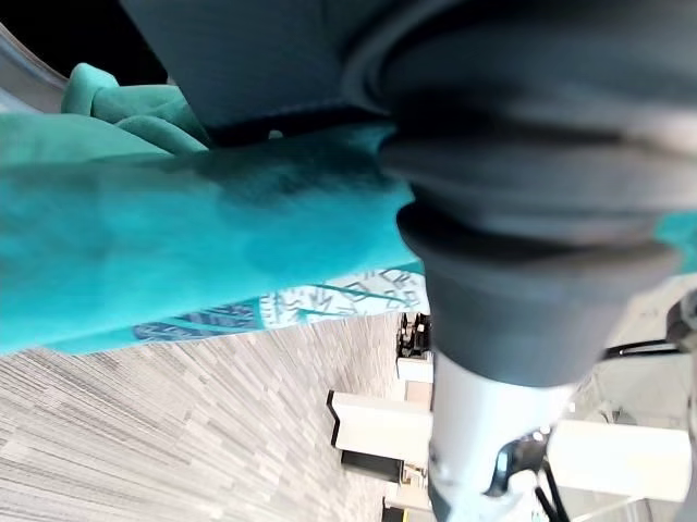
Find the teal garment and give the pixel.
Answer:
[164, 256]

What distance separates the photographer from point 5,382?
0.622 m

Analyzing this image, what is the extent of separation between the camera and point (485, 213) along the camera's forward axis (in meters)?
0.067

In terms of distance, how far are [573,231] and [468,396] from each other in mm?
56

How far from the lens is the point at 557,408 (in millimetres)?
97

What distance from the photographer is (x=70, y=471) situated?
74.1cm

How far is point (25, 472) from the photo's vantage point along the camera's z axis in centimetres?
65.4

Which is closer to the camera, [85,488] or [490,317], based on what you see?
[490,317]

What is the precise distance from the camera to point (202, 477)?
1.149 metres

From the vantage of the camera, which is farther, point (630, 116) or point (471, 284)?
point (471, 284)

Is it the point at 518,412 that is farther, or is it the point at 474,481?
the point at 474,481

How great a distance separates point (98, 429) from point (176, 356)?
0.263 meters

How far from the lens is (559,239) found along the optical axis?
64mm

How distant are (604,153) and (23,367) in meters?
0.922

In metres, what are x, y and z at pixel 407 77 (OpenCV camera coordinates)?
(0.010, -0.039, 0.066)

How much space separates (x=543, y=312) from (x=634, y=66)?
0.045m

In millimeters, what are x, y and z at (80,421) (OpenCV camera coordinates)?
(-618, 315, 761)

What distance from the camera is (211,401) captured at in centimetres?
119.1
